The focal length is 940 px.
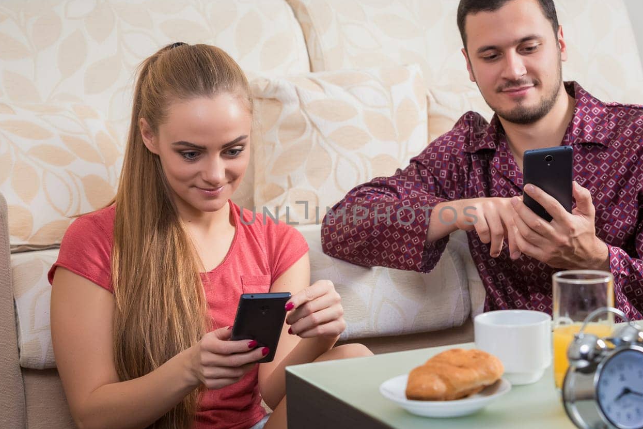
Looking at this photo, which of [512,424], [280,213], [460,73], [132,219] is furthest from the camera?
[460,73]

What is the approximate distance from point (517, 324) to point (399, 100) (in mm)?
1245

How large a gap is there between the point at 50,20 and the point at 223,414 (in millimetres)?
1130

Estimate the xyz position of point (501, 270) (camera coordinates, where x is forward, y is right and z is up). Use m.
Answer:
(1.59, 0.31, -0.10)

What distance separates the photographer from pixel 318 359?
135 centimetres

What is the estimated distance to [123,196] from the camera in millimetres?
1390

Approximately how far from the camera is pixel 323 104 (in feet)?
6.64

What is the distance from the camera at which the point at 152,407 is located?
48.5 inches

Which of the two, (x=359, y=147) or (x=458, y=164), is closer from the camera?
(x=458, y=164)

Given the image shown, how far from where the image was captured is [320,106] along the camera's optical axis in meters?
2.02

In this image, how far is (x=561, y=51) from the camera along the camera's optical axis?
1640mm

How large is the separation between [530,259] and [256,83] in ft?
2.58

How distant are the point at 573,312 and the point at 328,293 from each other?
17.8 inches

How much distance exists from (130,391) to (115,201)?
0.31 meters

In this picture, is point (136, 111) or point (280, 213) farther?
point (280, 213)

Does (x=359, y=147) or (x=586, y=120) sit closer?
(x=586, y=120)

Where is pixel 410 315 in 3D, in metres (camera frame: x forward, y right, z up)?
(1.66, 0.16, -0.18)

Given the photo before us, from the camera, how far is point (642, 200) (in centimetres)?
152

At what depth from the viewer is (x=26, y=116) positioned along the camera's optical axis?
1874 mm

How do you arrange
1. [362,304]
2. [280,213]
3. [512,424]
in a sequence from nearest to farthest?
[512,424]
[362,304]
[280,213]

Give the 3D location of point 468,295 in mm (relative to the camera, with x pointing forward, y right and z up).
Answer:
(1706, 269, -148)

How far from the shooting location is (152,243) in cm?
136

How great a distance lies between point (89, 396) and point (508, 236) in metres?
0.65
